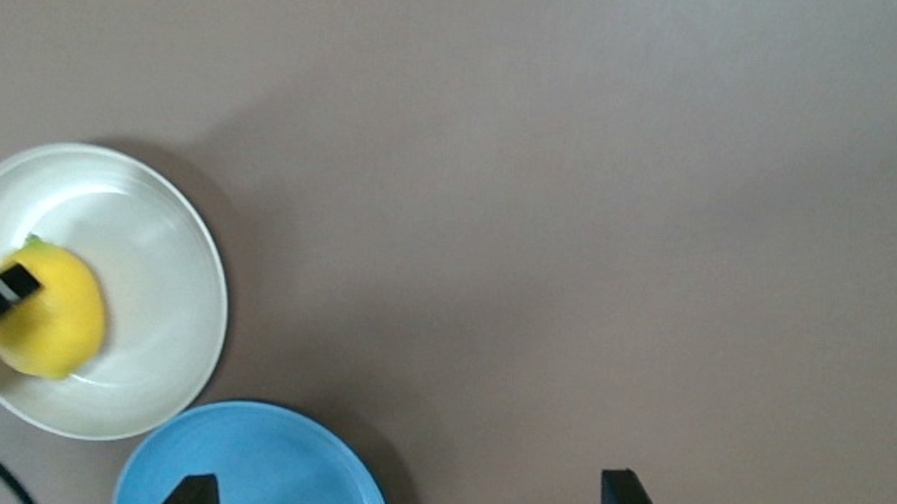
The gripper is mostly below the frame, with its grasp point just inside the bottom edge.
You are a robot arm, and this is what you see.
how far do I still have to push forward to be even with the lemon seen at (52, 317)
I need it in centimetres. 24.6
Moving forward 21 centimeters along where it's aimed, does the hand stay short of the beige plate seen at (169, 327)? Reply YES or NO. YES.
How far off is the blue plate seen at (275, 501) from the fingertips in each gripper direction? I need it in centimetres. Use signs: + is left and down and forward. [11.0, 14.7, 26.4]
quick check: the lemon seen at (52, 317) left or right of the tool tip left
Which way should the end effector shift to line up with the beige plate seen at (169, 327), left or right? left
